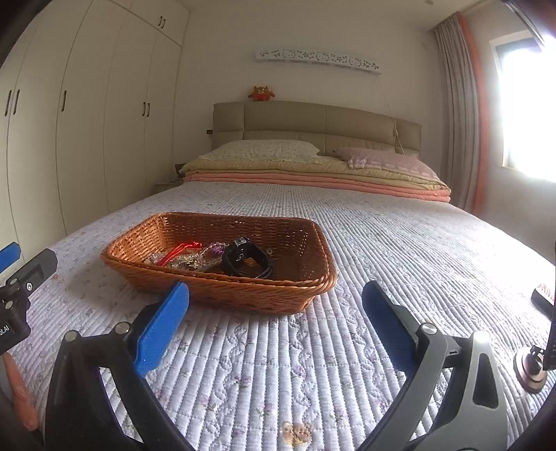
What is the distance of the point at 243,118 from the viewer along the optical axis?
5.252 ft

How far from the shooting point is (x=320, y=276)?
0.213 metres

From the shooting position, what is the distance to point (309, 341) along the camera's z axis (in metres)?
0.191

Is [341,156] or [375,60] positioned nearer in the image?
[341,156]

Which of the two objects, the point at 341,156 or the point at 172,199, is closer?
the point at 172,199

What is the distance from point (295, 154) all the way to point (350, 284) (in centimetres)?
101.5

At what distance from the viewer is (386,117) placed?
1524 mm

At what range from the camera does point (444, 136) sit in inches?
61.39

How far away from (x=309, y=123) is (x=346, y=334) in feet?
5.462

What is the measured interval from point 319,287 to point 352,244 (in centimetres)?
26.7

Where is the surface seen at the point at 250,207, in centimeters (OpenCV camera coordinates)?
(-8.0, -5.5, 65.0)

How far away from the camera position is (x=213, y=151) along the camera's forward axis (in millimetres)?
1279

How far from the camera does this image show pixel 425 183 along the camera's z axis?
3.631 feet

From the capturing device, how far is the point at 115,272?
0.264m

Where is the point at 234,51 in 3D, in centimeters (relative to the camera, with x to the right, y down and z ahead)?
(-40.5, -167.2, 151.9)

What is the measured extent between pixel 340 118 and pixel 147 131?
1.615 metres

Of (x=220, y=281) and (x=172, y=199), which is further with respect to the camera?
(x=172, y=199)

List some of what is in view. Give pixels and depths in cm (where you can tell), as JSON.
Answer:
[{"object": "red cord bracelet", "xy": [177, 252]}, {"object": "curtained window", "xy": [521, 104]}, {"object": "black watch", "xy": [241, 256], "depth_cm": 27.2}, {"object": "brown wicker basket", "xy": [264, 298]}, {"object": "bed", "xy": [400, 243], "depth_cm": 43.4}]
